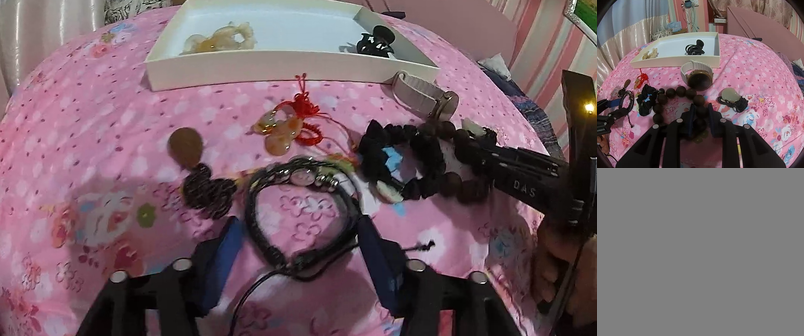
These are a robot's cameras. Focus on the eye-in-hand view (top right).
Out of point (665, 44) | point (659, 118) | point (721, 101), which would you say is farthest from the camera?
point (665, 44)

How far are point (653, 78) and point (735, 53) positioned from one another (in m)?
0.252

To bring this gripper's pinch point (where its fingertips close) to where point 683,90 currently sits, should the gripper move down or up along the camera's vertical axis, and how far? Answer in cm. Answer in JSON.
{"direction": "up", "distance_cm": 2.7}

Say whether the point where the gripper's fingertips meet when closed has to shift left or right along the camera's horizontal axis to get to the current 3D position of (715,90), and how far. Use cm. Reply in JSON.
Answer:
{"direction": "right", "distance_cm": 2.5}

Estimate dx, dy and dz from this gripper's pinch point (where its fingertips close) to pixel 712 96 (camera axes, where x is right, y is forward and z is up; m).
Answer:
(0.019, 0.008, 0.016)

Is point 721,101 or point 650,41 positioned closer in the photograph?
point 721,101

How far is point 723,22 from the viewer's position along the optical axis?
2.398 ft

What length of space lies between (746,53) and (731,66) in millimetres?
109

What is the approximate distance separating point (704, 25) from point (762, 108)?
1100 millimetres

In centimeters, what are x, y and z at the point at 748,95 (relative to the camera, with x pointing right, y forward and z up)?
(8.9, 12.9, -2.0)

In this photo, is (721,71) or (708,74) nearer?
(708,74)

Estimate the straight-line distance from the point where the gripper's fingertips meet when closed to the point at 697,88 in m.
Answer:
0.035

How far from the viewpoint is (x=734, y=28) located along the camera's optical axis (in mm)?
691

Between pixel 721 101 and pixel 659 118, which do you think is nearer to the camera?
pixel 659 118

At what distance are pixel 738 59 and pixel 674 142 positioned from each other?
9.04 inches

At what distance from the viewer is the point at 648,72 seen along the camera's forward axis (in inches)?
8.14

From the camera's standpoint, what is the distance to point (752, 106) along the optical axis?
11.4cm

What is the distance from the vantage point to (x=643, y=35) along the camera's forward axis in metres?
0.475

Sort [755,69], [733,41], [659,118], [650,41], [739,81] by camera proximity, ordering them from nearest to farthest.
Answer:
[659,118] < [739,81] < [755,69] < [733,41] < [650,41]

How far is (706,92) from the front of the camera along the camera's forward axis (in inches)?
5.68

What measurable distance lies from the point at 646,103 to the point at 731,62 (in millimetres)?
210

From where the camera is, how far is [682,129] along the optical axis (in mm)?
66

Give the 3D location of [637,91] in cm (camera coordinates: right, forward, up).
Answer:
(-16.0, 15.6, -1.8)

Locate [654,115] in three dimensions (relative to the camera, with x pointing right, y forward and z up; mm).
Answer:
(-73, 105, -49)

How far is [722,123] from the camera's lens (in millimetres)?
70

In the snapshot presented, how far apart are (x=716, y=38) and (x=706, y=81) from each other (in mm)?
287

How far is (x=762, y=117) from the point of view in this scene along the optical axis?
0.320 feet
